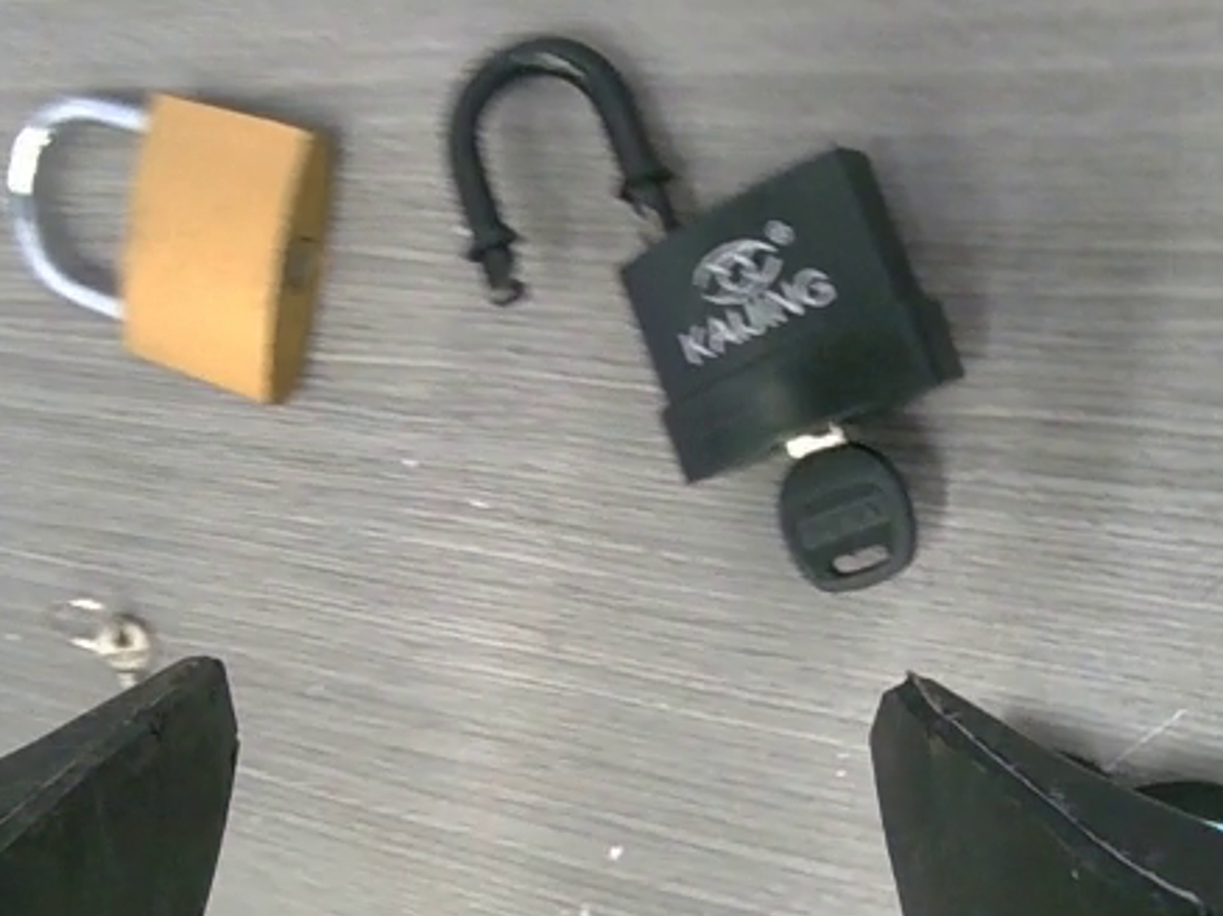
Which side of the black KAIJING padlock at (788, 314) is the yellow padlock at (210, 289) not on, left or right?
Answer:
right
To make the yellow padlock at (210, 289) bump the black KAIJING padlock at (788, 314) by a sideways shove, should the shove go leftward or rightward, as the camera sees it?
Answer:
rightward
